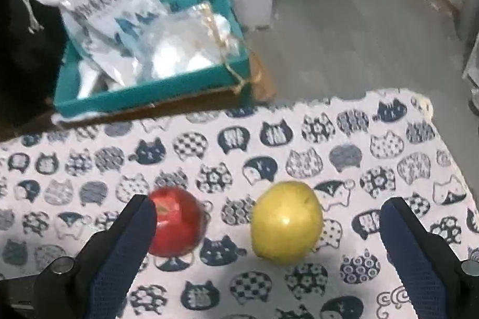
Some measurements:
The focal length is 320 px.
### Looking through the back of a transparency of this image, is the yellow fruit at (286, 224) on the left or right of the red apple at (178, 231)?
left

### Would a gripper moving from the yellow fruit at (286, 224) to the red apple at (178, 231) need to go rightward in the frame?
no

